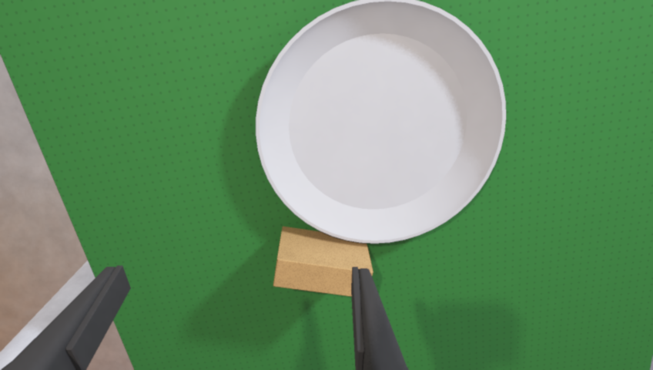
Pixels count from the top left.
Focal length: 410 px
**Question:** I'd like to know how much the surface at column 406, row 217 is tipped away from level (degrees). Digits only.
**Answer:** 35

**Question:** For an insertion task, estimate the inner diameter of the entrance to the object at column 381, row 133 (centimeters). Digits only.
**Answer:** 23

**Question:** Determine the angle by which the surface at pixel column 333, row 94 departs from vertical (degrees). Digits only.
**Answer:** 90

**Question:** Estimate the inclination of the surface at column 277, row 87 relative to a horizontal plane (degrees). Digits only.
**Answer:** 38

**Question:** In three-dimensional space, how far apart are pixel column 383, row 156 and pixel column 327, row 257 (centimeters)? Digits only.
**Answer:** 11

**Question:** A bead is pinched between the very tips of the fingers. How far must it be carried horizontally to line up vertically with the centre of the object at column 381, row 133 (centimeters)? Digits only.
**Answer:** 9

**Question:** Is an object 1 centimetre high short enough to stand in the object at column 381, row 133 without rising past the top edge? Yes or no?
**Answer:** yes

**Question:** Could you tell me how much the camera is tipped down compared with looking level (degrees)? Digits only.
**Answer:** 68

